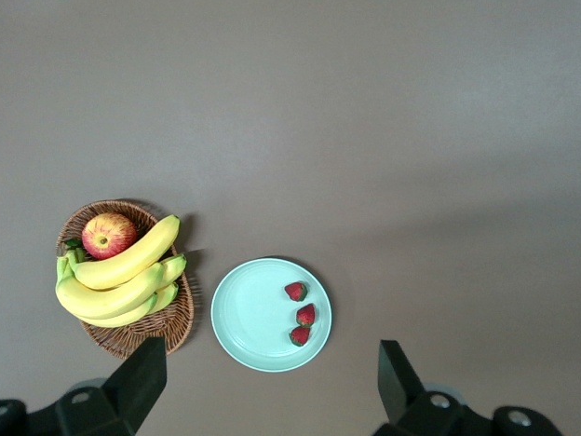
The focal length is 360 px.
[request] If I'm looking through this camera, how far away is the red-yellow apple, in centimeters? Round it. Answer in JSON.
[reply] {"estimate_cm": 54}
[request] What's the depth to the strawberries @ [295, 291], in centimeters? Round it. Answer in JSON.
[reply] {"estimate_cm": 58}
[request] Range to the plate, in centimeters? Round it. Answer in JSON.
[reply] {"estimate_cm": 61}
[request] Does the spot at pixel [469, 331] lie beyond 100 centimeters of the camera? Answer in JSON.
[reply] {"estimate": false}
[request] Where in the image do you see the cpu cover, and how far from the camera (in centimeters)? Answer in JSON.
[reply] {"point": null, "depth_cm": null}
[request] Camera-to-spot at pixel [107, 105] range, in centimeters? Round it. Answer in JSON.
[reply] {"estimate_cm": 58}
